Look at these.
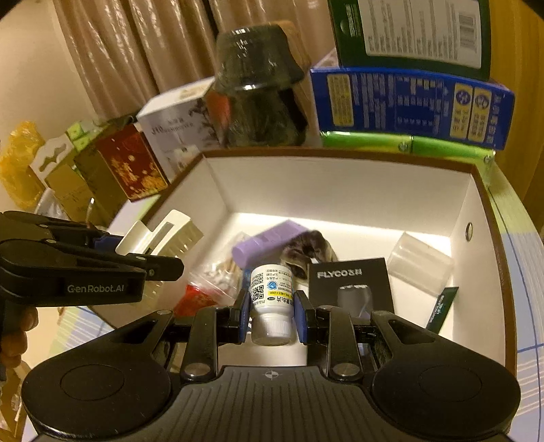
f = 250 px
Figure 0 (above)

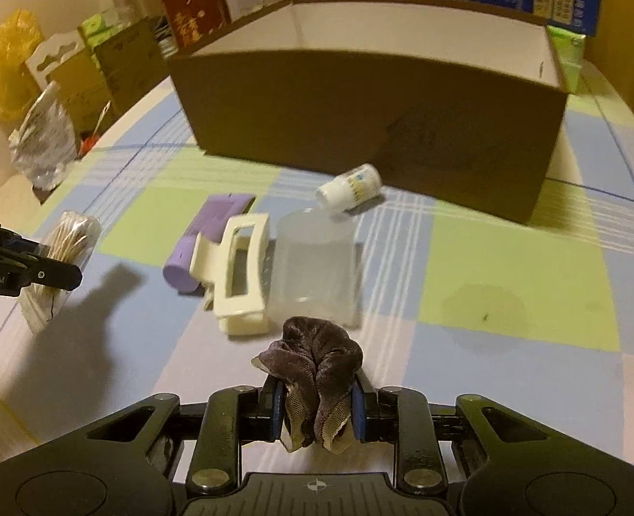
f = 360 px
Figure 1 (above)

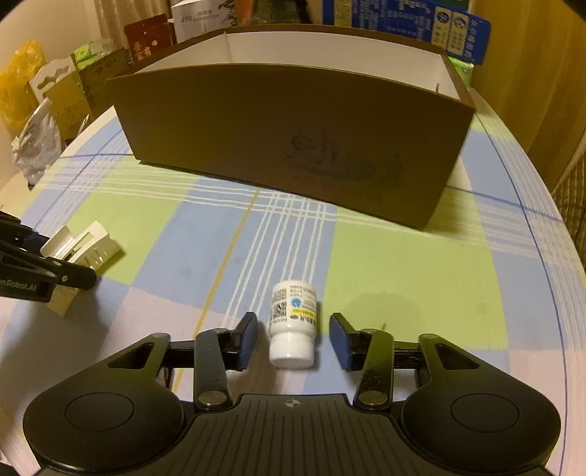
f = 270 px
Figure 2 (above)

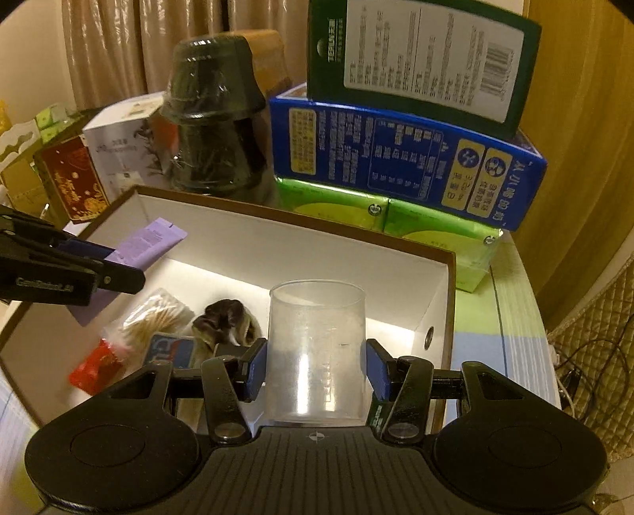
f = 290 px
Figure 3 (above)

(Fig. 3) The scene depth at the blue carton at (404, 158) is 10 inches.
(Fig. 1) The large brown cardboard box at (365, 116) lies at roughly 10 inches from the camera.
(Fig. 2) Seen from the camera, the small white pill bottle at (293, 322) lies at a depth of 5 inches.
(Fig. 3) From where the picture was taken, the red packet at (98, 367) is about 9 inches away.
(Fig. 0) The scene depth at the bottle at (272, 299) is 5 inches.
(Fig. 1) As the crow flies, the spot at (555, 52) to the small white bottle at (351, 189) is 8 inches.
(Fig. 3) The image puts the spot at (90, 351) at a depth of 10 inches.
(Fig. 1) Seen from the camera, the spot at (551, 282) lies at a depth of 8 inches.
